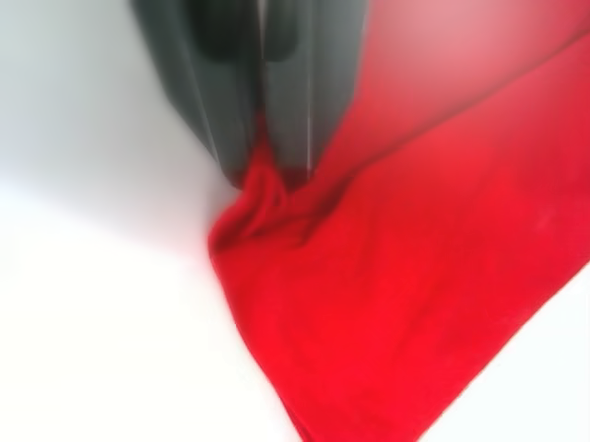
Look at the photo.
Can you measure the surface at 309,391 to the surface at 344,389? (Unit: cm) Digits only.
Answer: 1.3
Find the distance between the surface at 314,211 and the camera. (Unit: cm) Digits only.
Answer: 9.9
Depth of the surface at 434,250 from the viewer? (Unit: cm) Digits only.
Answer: 12.1
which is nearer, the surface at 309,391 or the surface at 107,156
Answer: surface at 107,156
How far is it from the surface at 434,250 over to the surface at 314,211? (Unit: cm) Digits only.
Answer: 4.8
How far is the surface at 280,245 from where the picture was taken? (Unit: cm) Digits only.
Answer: 9.2
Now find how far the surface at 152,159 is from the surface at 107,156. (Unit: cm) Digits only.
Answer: 1.0
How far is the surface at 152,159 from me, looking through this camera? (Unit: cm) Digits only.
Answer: 9.1
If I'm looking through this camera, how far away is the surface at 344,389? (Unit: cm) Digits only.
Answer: 11.4
